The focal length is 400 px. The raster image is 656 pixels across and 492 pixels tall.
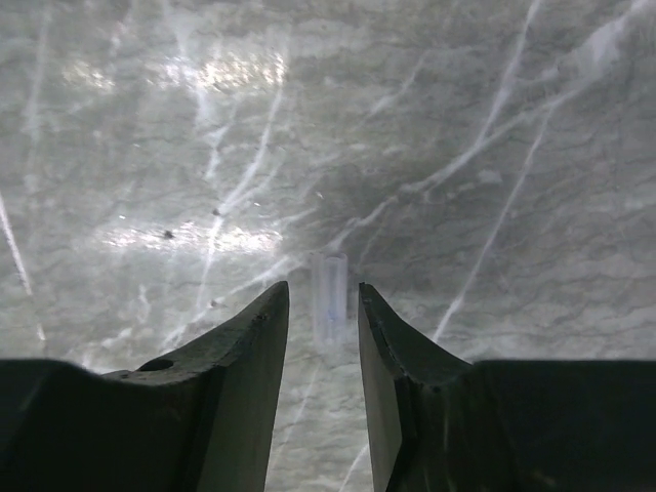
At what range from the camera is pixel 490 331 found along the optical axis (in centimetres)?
17.9

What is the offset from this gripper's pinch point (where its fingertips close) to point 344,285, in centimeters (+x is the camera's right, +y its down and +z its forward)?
(0.9, -0.1, 2.4)

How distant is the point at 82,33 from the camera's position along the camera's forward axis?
0.463 ft

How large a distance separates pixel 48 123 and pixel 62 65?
0.075ft

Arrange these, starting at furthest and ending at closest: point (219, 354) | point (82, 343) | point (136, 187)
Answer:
point (82, 343), point (136, 187), point (219, 354)

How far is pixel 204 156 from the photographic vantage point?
0.509 feet

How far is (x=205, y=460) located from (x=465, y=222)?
5.06 inches

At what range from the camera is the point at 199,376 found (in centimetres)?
6.3

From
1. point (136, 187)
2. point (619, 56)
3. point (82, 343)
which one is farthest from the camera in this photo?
point (82, 343)

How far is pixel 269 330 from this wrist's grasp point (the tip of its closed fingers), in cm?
4.0

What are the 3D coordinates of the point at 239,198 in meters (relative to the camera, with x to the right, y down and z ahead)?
(-0.038, -0.018, 0.161)

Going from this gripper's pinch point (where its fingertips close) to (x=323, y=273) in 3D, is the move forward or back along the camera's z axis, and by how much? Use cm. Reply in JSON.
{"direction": "forward", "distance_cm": 2.2}

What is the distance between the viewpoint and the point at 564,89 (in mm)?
142

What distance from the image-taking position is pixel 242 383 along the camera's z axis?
0.268 ft

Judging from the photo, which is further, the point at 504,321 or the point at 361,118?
the point at 504,321

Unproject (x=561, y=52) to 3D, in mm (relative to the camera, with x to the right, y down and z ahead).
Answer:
(78, -66, 138)

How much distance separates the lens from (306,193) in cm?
15.9

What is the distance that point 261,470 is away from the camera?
0.105 meters

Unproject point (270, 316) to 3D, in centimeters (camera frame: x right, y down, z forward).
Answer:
(-1.8, 2.0, 11.1)

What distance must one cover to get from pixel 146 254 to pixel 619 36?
19.6 centimetres

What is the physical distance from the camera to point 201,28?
0.456 feet

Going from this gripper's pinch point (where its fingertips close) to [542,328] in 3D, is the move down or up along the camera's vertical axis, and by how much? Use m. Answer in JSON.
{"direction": "down", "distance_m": 0.019}

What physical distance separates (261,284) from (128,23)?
0.357 feet

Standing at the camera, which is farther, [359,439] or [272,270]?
[359,439]

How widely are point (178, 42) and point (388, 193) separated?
0.093 metres

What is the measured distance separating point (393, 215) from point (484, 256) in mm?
42
